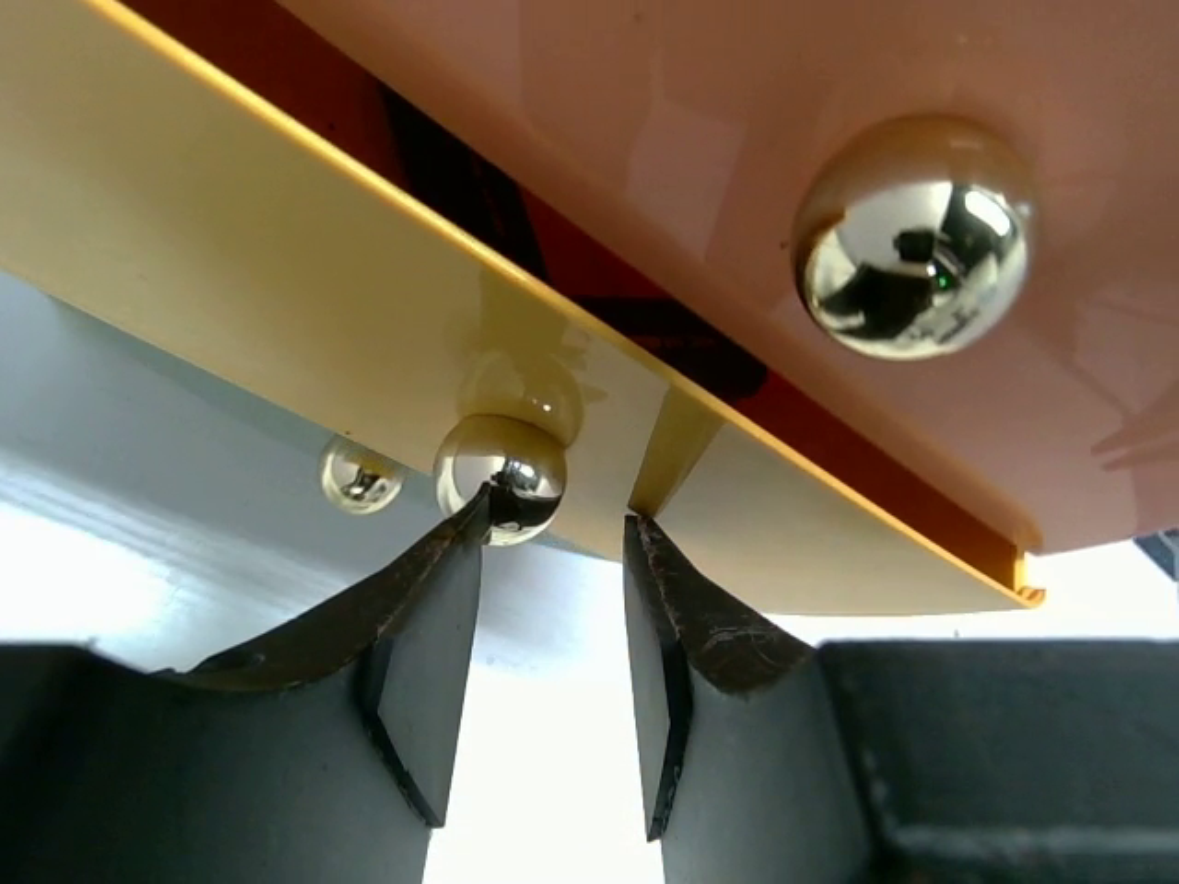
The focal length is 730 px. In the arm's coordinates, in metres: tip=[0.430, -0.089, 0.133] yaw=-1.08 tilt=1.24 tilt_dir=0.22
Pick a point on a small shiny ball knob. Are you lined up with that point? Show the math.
Small shiny ball knob: at (505, 452)
Going straight down, the gripper lands at: (346, 572)
Offset right in the picture ≈ -0.022 m (as if seen from straight overhead; perspective puts the point's pixel right of the landing spot)
Offset up in the picture ≈ 0.010 m
Picture right, in the arm's axes = (cos(yaw), sin(yaw)) = (cos(-1.08), sin(-1.08)) = (0.471, -0.882)
Picture up, in the arm's axes = (-sin(yaw), cos(yaw)) = (0.882, 0.471)
Move = offset right × picture right + offset up × picture up = -0.022 × (0.471, -0.882) + 0.010 × (0.882, 0.471) = (-0.002, 0.024) m
New position = tip + move = (0.430, -0.089) + (-0.002, 0.024) = (0.428, -0.065) m
Distance to move = √((-0.002)² + 0.024²) = 0.024 m
Lined up (within 0.02 m)? 0.024 ≥ 0.02, so no
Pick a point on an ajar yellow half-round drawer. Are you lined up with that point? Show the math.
Ajar yellow half-round drawer: at (174, 207)
Going straight down, the gripper lands at: (346, 572)
Offset right in the picture ≈ -0.077 m
Offset up in the picture ≈ 0.037 m
Picture right, in the arm's axes = (cos(yaw), sin(yaw)) = (cos(-1.08), sin(-1.08)) = (0.471, -0.882)
Picture up, in the arm's axes = (-sin(yaw), cos(yaw)) = (0.882, 0.471)
Move = offset right × picture right + offset up × picture up = -0.077 × (0.471, -0.882) + 0.037 × (0.882, 0.471) = (-0.004, 0.085) m
New position = tip + move = (0.430, -0.089) + (-0.004, 0.085) = (0.426, -0.004) m
Distance to move = √((-0.004)² + 0.085²) = 0.085 m
Lined up (within 0.02 m)? 0.085 ≥ 0.02, so no
